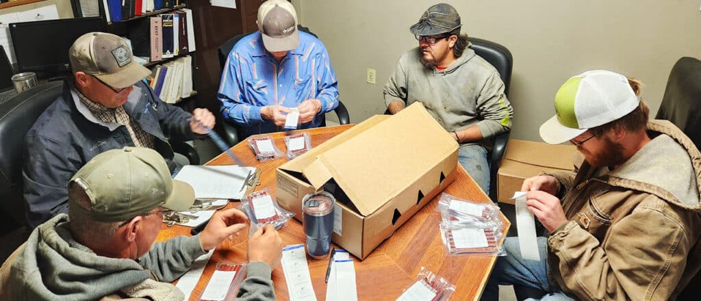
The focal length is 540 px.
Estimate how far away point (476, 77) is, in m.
2.439
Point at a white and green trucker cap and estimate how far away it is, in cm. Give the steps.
Position in the image: (588, 104)
Edges: (541, 131), (627, 83)
Size in pixels = √((627 − 541)² + (131 − 83)²) = 98 px
Real size ≈ 27.6 cm
Distance from the camera = focal length × real size ÷ size in pixels = 540 × 27.6 ÷ 98 = 152.1 cm
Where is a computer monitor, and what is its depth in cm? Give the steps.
Position in the image: (49, 42)
Edges: (16, 56), (104, 21)
Size in pixels = √((104 − 16)² + (56 − 21)²) = 95 px
Real size ≈ 46.9 cm
Distance from the camera = focal length × real size ÷ size in pixels = 540 × 46.9 ÷ 95 = 266.6 cm
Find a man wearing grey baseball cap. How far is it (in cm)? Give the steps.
Position in the image: (98, 122)
Edges: (24, 186), (149, 72)
Size in pixels = √((149 − 24)² + (186 − 72)²) = 169 px
Real size ≈ 56.7 cm
Distance from the camera = focal length × real size ÷ size in pixels = 540 × 56.7 ÷ 169 = 181.2 cm
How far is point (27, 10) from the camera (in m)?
2.637
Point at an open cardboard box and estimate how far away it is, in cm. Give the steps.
Position in the image: (373, 175)
Edges: (289, 210), (454, 141)
Size in pixels = √((454 − 289)² + (210 − 141)²) = 179 px
Real size ≈ 53.8 cm
Distance from the camera = focal length × real size ÷ size in pixels = 540 × 53.8 ÷ 179 = 162.3 cm
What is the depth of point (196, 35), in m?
3.451
